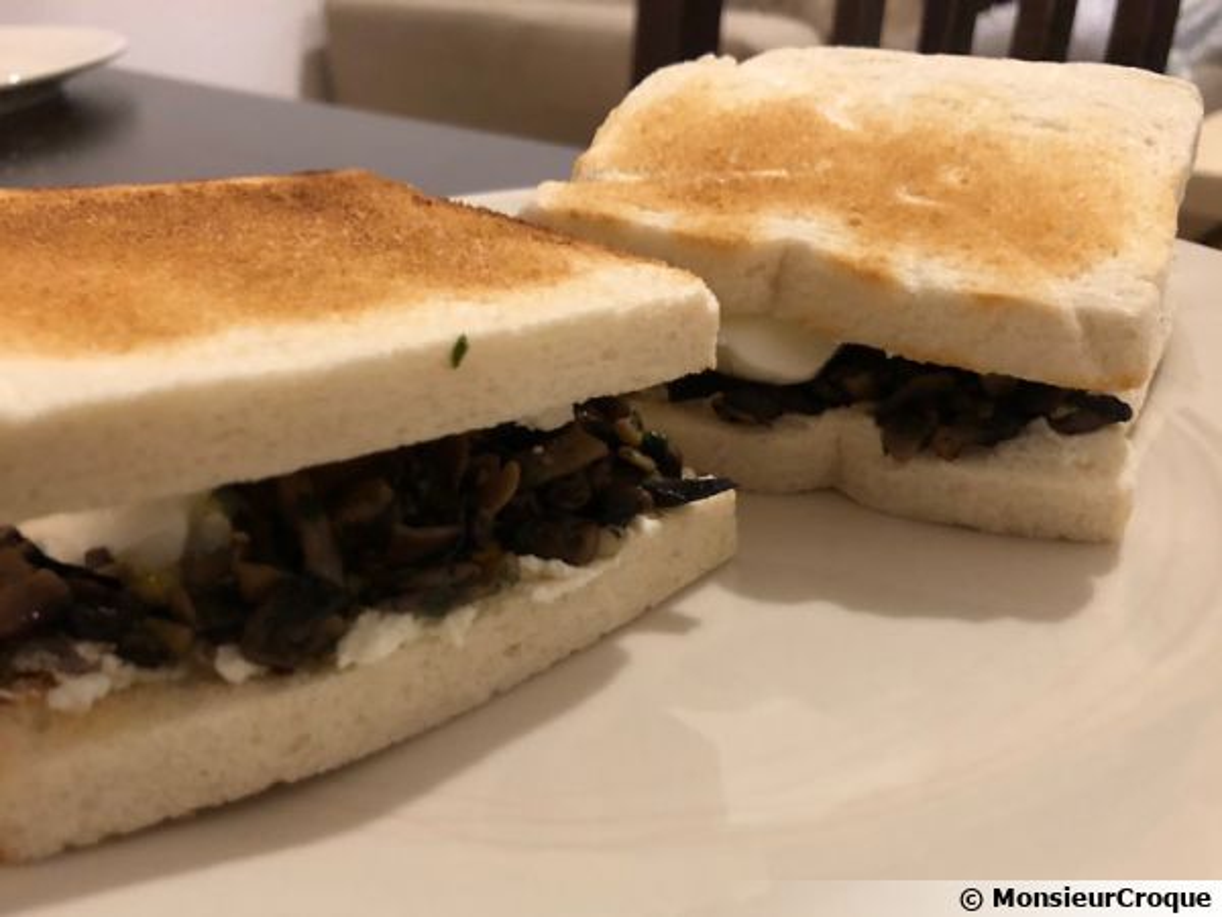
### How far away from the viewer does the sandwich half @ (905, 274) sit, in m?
0.288m

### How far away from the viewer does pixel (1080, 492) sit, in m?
0.288m

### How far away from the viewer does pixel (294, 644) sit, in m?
0.241m

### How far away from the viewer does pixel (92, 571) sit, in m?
0.240m

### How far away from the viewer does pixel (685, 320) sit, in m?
0.268m

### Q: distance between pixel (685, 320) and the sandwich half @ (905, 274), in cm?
3.9cm

